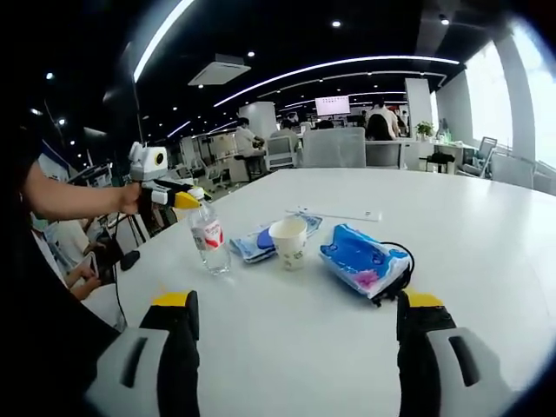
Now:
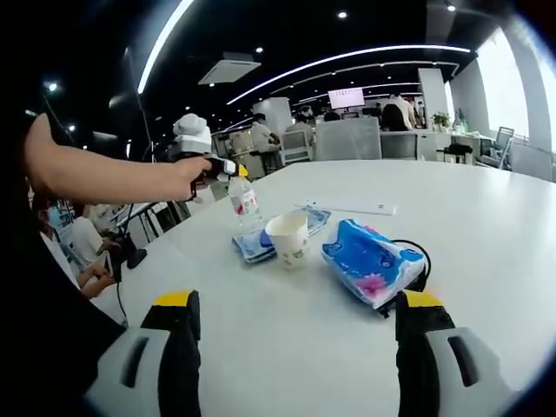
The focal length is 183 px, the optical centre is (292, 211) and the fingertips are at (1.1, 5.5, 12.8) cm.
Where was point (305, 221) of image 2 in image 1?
[305, 226]
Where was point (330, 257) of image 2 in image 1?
[328, 257]
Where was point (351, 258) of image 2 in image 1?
[346, 257]
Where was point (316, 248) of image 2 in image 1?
[313, 249]
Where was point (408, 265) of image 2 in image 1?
[396, 261]
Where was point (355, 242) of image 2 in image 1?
[350, 244]
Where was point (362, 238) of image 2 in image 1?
[356, 240]
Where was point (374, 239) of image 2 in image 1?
[367, 240]
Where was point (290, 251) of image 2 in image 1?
[291, 252]
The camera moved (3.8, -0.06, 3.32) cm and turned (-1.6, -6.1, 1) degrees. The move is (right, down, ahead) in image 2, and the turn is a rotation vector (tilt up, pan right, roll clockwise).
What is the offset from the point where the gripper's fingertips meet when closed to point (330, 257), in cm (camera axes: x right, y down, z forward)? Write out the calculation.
Match in image 1: (328, 257)
Lens distortion: small
Without the rotation = (328, 257) rotated by (1.6, 6.1, -1) degrees = (349, 252)
Shift in x = 349 - 330 = 19 px
Pixels from centre = 349 - 292 = 57 px
Depth = (focal length × move right - pixels from centre × move ahead) / shift = (183 × 3.8 - 57 × 3.32) / 19 = (695.4 - 189.24) / 19 = 506.16 / 19 = 26.6 cm
Right of the camera ≈ 5.7 cm
Down from the camera ≈ 6.9 cm
From the fingertips = (right, down, depth) - fingertips = (5.7, 6.9, 26.6) - (1.1, 5.5, 12.8) = (4.6, 1.4, 13.8) cm
Between the fingers? no
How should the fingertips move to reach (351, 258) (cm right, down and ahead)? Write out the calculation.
Match in image 1: (346, 257)
Lens distortion: small
Without the rotation = (346, 257) rotated by (1.6, 6.1, -1) degrees = (368, 252)
Shift in x = 368 - 351 = 17 px
Pixels from centre = 368 - 292 = 76 px
Depth = (focal length × move right - pixels from centre × move ahead) / shift = (183 × 3.8 - 76 × 3.32) / 17 = (695.4 - 252.32) / 17 = 443.08 / 17 = 26.1 cm
Right of the camera ≈ 8.9 cm
Down from the camera ≈ 7.1 cm
From the fingertips = (right, down, depth) - fingertips = (8.9, 7.1, 26.1) - (1.1, 5.5, 12.8) = (7.8, 1.6, 13.3) cm
Between the fingers? no
